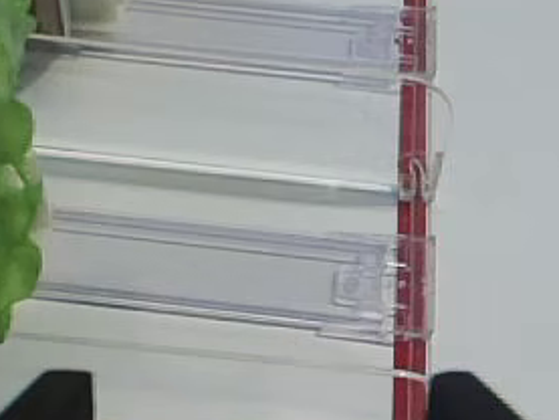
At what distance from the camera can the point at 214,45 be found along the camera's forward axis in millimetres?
397

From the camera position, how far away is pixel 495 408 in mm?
106

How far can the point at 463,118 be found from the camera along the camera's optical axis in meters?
0.381

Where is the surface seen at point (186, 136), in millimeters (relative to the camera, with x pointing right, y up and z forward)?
(-35, 28, 367)

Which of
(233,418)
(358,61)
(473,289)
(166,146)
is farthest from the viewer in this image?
(358,61)

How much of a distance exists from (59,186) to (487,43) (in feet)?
0.601

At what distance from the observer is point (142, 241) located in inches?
13.30

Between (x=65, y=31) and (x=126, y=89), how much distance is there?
32 mm

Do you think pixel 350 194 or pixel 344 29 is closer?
pixel 350 194

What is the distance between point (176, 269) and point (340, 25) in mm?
136

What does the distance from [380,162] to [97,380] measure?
0.432ft

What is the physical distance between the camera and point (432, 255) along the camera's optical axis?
342 millimetres

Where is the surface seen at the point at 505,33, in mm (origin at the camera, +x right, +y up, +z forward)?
(94, 73, 411)

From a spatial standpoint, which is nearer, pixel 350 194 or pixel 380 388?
pixel 380 388

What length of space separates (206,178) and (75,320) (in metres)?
0.072

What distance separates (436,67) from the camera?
0.397 meters

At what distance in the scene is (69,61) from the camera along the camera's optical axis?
0.386m

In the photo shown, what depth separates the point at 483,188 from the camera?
0.361 meters

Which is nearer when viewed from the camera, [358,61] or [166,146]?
[166,146]

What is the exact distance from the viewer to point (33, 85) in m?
0.378

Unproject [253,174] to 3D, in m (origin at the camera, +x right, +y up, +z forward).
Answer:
(-0.010, 0.013, 0.358)

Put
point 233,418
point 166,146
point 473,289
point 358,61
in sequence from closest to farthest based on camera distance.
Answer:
point 233,418 → point 473,289 → point 166,146 → point 358,61
